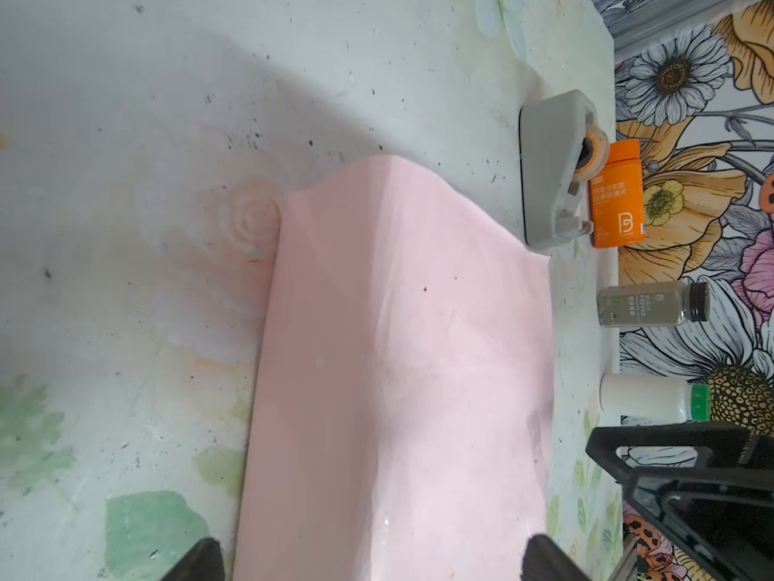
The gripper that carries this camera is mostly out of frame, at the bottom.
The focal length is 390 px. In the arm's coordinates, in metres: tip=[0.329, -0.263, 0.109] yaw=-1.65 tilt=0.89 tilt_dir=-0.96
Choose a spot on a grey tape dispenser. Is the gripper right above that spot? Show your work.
Grey tape dispenser: at (553, 169)
Going straight down, the gripper lands at: (210, 478)
Offset right in the picture: about 0.277 m
Offset up in the picture: about 0.197 m
Picture right, in the arm's axes = (cos(yaw), sin(yaw)) = (cos(-1.65), sin(-1.65)) = (-0.079, -0.997)
Picture up, in the arm's axes = (-sin(yaw), cos(yaw)) = (0.997, -0.079)
Move = offset right * picture right + offset up * picture up = 0.277 * (-0.079, -0.997) + 0.197 * (0.997, -0.079) = (0.175, -0.292) m
Goal = tip + move = (0.329, -0.263) + (0.175, -0.292) = (0.504, -0.555) m
Length of the move = sqrt(0.175^2 + (-0.292)^2) = 0.340 m
Lined up (within 0.02 m)? 0.340 >= 0.02, so no
